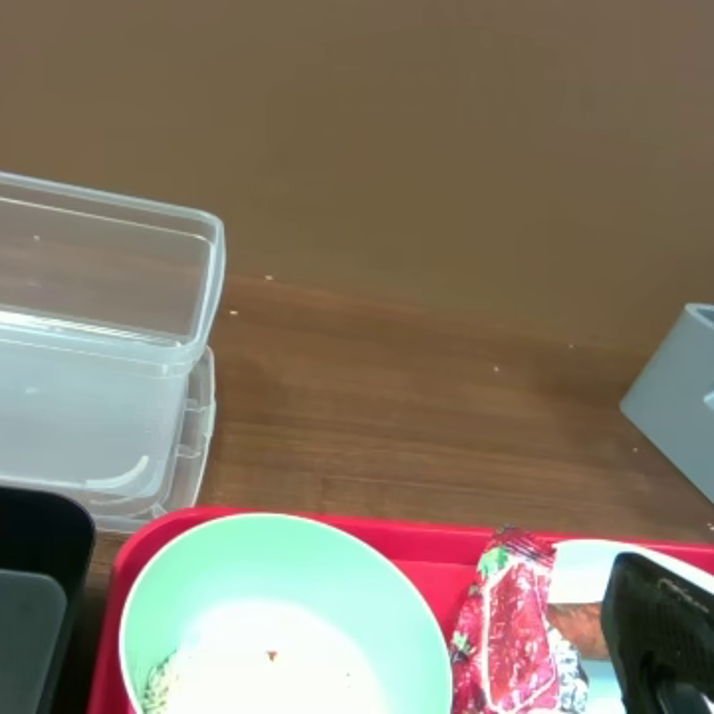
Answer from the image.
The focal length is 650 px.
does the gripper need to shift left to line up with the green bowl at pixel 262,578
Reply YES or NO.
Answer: YES
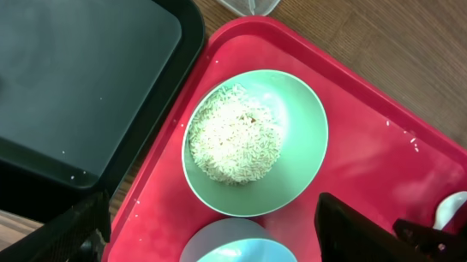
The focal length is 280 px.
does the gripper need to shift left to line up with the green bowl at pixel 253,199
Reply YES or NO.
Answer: NO
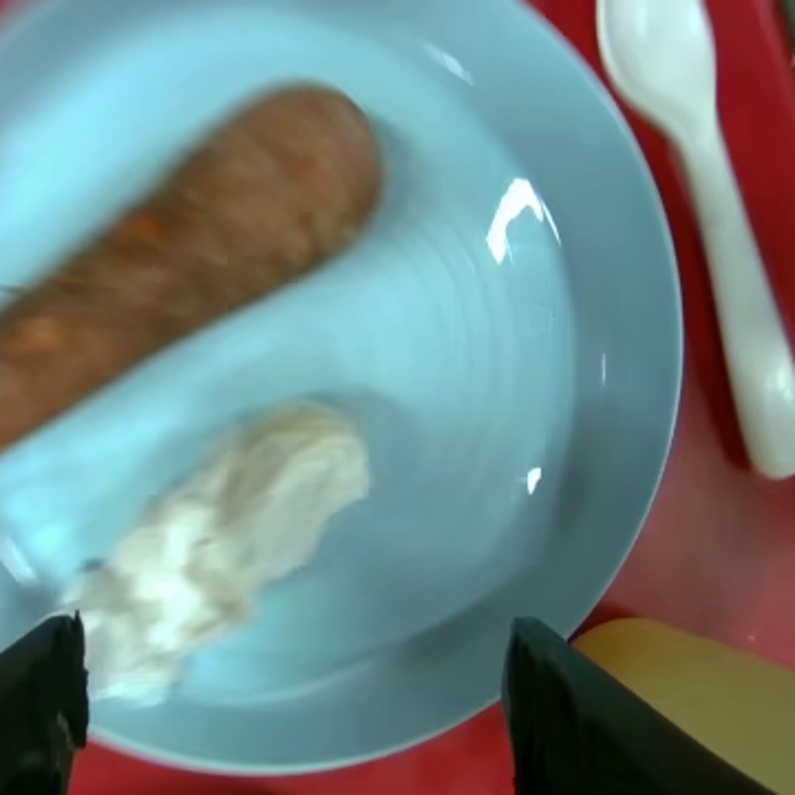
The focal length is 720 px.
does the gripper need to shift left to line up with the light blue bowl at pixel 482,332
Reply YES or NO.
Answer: NO
